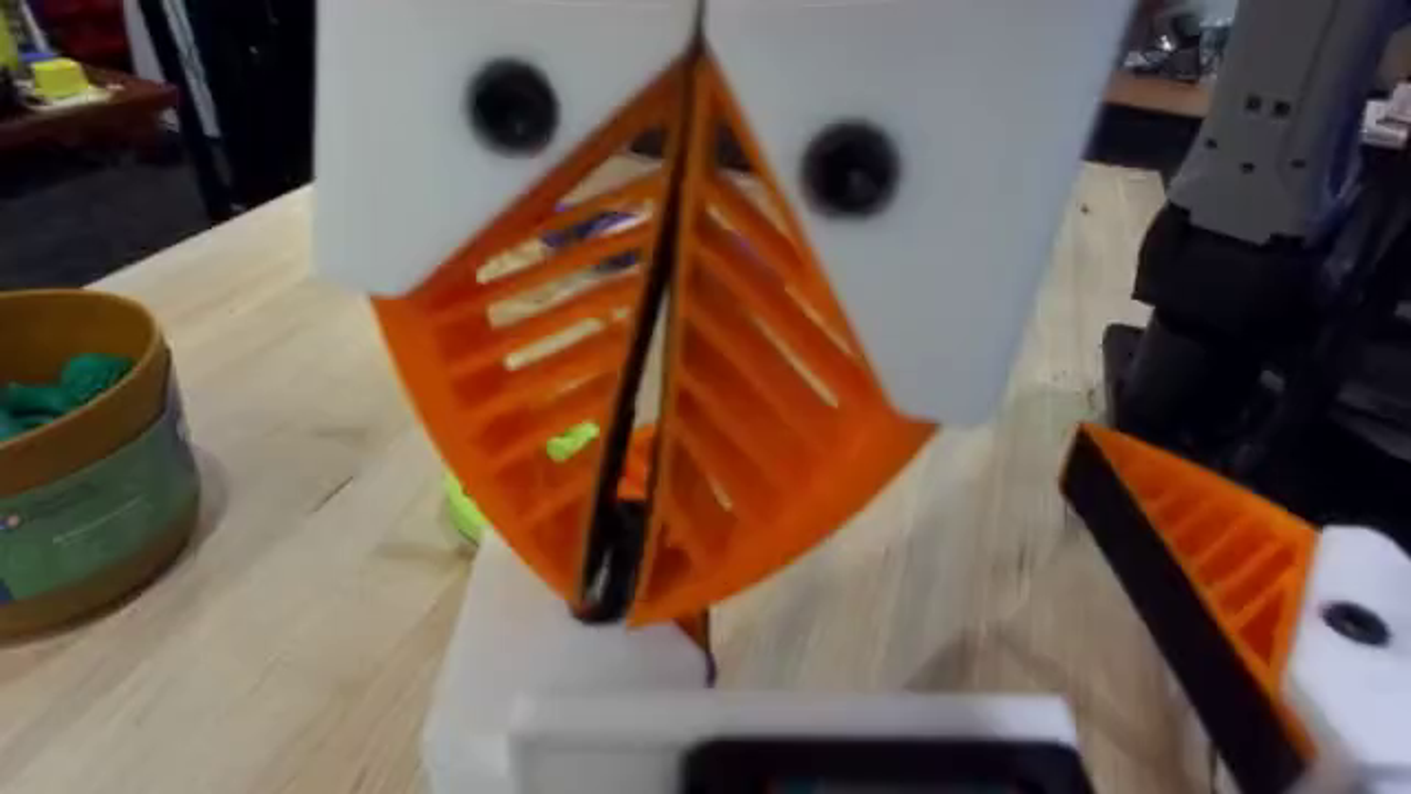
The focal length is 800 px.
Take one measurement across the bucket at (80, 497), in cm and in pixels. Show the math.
Actual span ≈ 14.6 cm
Opposite edges: (100, 292), (100, 612)
Span in pixels = 612 − 292 = 320 px
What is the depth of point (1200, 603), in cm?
15.1
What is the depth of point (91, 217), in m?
2.864
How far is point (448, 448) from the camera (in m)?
0.143
